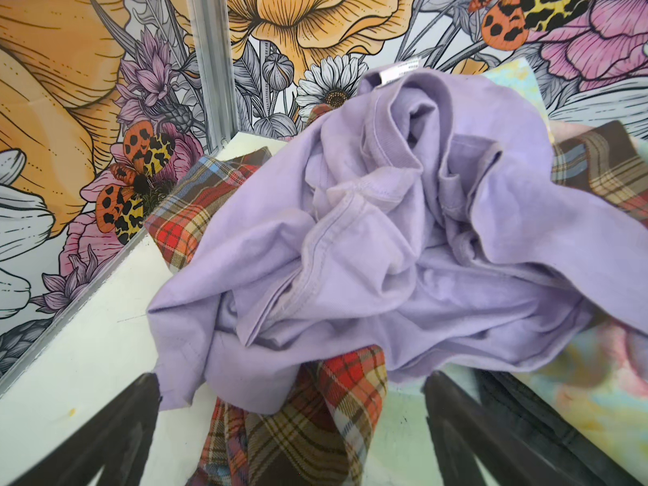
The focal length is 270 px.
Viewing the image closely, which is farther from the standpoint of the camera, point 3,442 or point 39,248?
point 39,248

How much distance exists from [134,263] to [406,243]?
0.871 ft

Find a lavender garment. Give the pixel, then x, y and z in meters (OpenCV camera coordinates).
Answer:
(377, 252), at (0.024, 0.004, 0.129)

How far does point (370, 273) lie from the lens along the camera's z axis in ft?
0.41

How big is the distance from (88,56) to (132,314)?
22.9 centimetres

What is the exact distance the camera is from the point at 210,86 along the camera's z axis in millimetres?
407

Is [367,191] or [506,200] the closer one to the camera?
[367,191]

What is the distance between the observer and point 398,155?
0.545 feet

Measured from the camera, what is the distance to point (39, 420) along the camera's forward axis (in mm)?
174

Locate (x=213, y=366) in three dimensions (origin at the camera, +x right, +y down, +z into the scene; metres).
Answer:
(-0.059, 0.061, 0.141)

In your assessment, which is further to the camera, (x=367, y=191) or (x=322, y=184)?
(x=322, y=184)

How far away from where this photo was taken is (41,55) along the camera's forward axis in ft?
0.63

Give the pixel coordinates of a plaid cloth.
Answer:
(314, 420)

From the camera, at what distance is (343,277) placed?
126mm

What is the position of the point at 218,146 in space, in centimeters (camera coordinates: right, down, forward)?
(-18.9, -16.1, 46.1)

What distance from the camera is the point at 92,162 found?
10.13 inches

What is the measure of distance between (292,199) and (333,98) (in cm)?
30.3

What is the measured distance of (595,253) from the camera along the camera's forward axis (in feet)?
0.52

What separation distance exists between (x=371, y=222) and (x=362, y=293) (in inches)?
1.22
